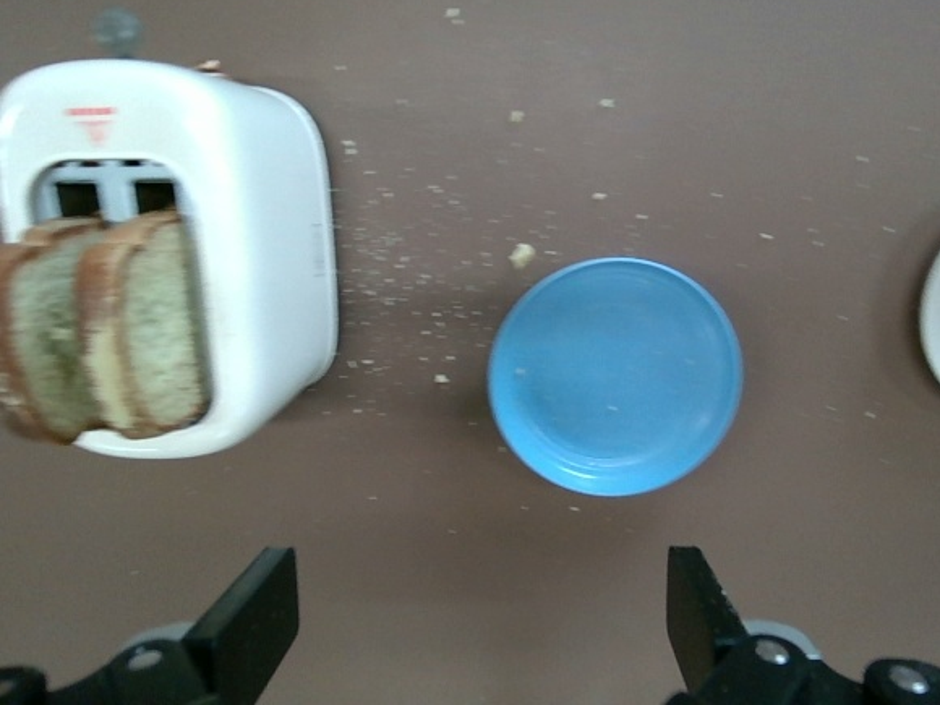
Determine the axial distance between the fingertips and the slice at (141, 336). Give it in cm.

14.4

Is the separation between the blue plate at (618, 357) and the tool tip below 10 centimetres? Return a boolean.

false

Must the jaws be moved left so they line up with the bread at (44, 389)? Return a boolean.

true

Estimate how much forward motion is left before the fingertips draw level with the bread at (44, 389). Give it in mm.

134

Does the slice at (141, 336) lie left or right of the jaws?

left

